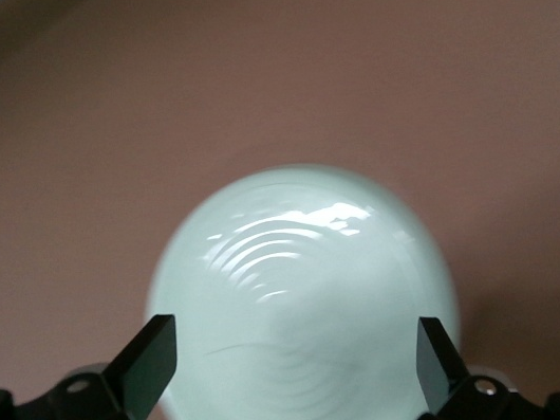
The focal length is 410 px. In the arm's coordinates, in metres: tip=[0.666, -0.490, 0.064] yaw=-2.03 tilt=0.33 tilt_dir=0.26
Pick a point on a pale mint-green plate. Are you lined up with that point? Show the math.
Pale mint-green plate: pixel (297, 281)
Going straight down, the gripper lands at: (330, 301)
Error right in the image ≈ -0.019 m
Error up in the image ≈ 0.011 m
Image right, in the arm's axes = (cos(yaw), sin(yaw)) = (cos(-2.03), sin(-2.03)) = (-0.443, -0.896)
Image up, in the arm's axes = (-sin(yaw), cos(yaw)) = (0.896, -0.443)
Move = error right · image right + error up · image up = -0.019 · (-0.443, -0.896) + 0.011 · (0.896, -0.443) = (0.018, 0.012) m
New position = tip + move = (0.666, -0.490) + (0.018, 0.012) = (0.684, -0.478) m
Length of the move = √(0.018² + 0.012²) = 0.022 m
Lined up (within 0.02 m)? 0.022 ≥ 0.02, so no
